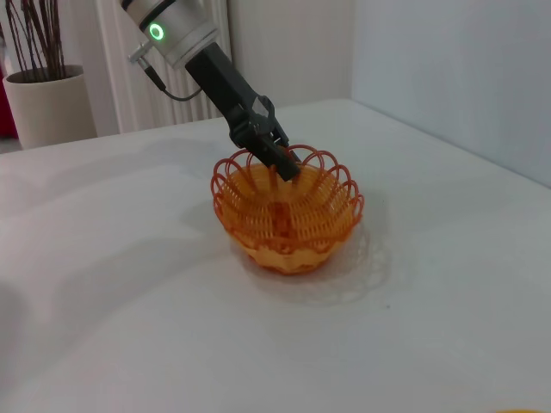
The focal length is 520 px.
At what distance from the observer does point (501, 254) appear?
43.1cm

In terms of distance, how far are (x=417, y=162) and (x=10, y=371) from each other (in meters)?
0.458

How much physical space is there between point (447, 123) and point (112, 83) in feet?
4.342

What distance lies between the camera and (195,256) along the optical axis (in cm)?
44.6

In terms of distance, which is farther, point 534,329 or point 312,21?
point 312,21

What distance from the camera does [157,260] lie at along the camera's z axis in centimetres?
44.3

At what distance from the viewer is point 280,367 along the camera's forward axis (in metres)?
0.326

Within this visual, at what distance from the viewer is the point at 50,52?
1.996 m

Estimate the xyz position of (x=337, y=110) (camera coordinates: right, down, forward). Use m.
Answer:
(0.088, -0.150, 0.803)

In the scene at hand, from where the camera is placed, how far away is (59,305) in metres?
0.393

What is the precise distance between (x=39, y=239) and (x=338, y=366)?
0.310 meters

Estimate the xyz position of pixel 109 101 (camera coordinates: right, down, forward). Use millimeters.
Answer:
(-591, -365, 1812)

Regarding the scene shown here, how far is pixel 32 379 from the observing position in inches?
12.89

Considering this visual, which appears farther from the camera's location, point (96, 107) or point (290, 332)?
point (96, 107)

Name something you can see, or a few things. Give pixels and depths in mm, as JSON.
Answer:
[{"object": "white radiator", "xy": [130, 95], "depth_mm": 1757}, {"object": "basket", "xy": [288, 216], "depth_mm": 442}]

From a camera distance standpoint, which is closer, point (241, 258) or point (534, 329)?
point (534, 329)

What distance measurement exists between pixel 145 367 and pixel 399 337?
0.165 m

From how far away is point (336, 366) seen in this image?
1.068 ft
